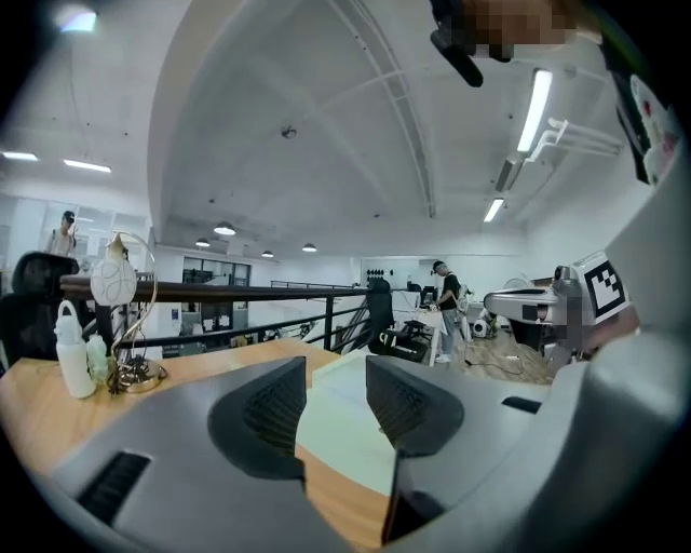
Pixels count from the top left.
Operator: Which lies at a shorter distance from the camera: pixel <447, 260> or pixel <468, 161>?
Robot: Pixel <468, 161>, by the look of it.
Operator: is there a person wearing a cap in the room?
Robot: yes, there's someone in a cap standing in the background.
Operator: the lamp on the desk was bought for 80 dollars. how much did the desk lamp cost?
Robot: 80 dollars
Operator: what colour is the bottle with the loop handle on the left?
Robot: the bottle is white.
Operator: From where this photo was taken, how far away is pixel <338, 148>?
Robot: Around 2.58 m.
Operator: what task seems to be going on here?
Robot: it looks like a gripper is being held over a pale green sheet on the desk, maybe to handle it, though the exact task isn't clear.
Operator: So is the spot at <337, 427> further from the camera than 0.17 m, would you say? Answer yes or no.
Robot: yes
